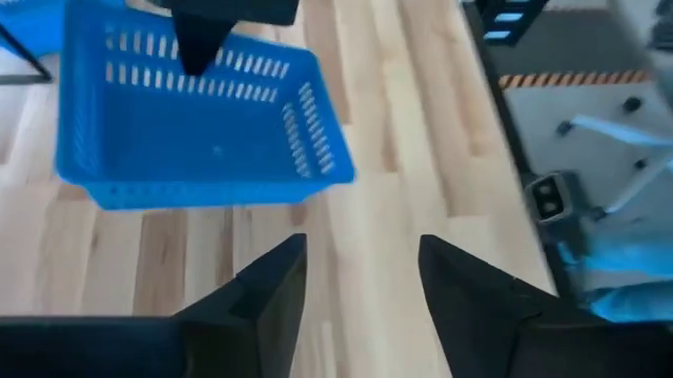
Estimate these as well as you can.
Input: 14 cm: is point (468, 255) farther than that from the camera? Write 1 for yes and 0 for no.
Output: 0
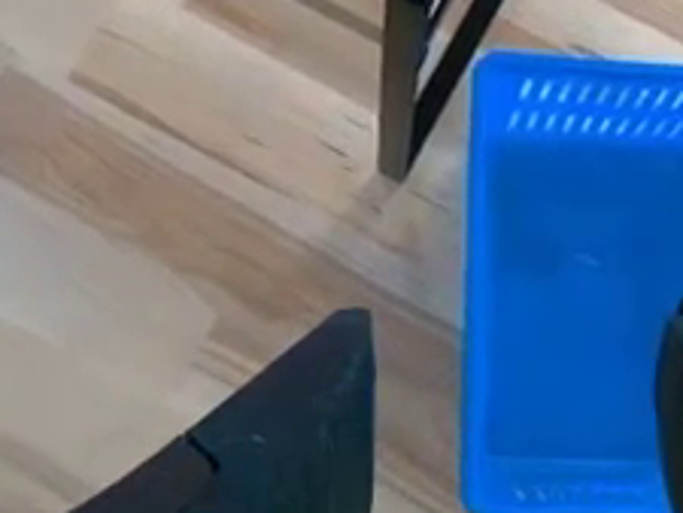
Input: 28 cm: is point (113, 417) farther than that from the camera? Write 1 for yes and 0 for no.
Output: 1
